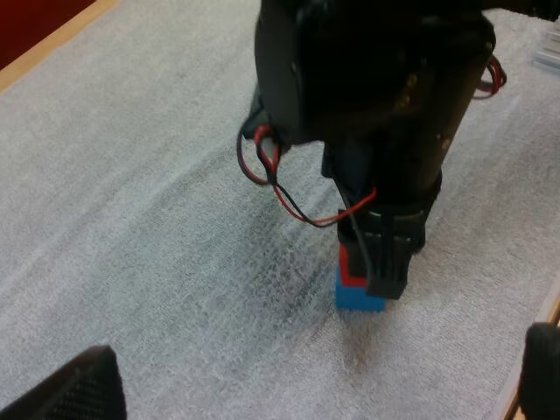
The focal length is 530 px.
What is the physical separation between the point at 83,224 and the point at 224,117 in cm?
19.0

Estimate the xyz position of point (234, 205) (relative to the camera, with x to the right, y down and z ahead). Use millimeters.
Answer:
(-57, -14, 528)

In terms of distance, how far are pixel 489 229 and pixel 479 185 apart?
50 mm

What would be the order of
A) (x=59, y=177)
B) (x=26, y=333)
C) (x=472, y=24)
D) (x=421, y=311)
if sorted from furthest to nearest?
(x=59, y=177)
(x=26, y=333)
(x=421, y=311)
(x=472, y=24)

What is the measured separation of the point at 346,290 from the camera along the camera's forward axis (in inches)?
16.71

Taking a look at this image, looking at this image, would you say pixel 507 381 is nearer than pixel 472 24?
No

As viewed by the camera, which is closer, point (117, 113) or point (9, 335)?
point (9, 335)

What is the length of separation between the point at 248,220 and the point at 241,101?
0.168m

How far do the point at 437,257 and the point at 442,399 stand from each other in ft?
0.398

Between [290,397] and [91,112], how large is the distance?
419mm

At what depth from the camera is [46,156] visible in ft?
1.978

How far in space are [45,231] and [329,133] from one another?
1.381 feet

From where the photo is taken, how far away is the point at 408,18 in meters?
0.200

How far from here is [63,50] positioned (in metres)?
0.713

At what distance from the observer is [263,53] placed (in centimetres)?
22.6

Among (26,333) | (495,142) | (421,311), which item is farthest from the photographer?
(495,142)

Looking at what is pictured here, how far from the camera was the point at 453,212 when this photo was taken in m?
0.489

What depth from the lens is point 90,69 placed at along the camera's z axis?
0.683m

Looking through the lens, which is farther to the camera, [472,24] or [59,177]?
[59,177]

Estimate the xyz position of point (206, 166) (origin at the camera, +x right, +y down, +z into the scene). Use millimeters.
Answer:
(-89, -56, 563)

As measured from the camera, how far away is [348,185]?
299mm

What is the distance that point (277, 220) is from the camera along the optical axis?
51.1 cm

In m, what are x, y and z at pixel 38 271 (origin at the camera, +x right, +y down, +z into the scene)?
(-0.241, 0.050, 0.514)
